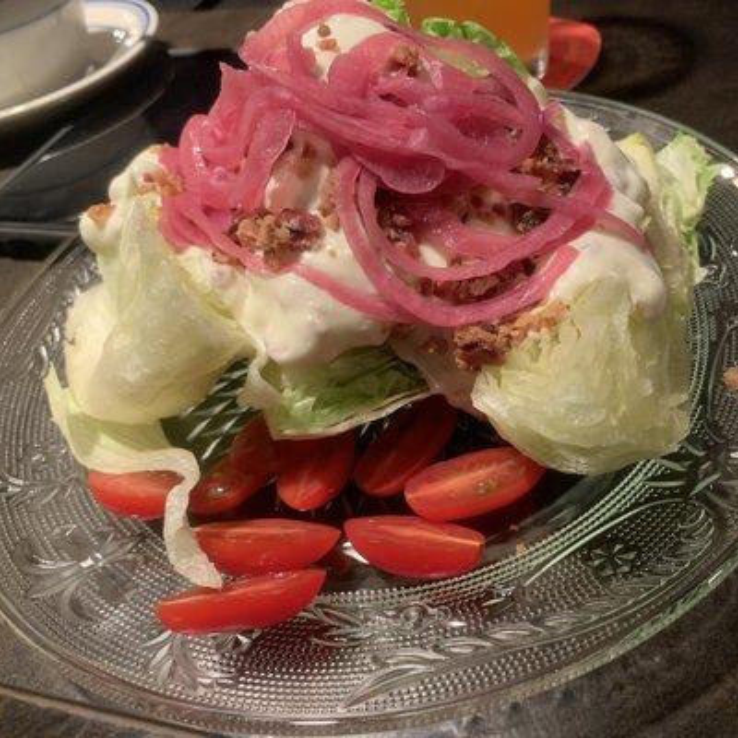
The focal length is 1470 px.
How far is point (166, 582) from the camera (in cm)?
37.9
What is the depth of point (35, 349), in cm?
44.6
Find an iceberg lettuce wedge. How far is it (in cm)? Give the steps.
Pixel: (613, 344)
Edge pixels: (554, 465), (702, 148)
Size in pixels = √((702 - 554)² + (465 - 148)²) = 350 px
Real size ≈ 8.7 cm
Depth = focal length × real size / size in pixels = 1470 × 8.7 / 350 = 36.5 cm
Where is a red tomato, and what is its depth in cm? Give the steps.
Pixel: (240, 604)
Edge pixels: (159, 618), (323, 582)
Size in pixels = √((323 - 159)² + (618 - 582)²) = 168 px
Real size ≈ 4.1 cm
Depth = focal length × real size / size in pixels = 1470 × 4.1 / 168 = 35.9 cm
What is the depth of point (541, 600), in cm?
35.8
